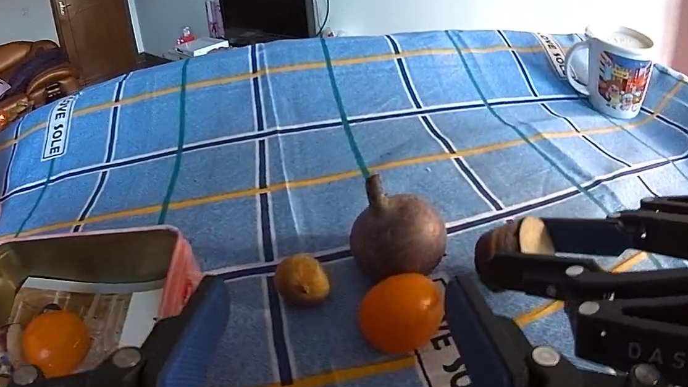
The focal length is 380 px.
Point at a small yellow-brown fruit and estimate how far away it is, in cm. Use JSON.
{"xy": [299, 278], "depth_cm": 18.2}
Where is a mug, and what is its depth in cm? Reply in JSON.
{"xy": [618, 68], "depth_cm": 32.3}
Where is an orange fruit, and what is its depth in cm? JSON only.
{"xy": [402, 308], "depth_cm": 15.3}
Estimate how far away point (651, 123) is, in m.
0.34
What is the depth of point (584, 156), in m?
0.29
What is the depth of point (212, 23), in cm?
219.9
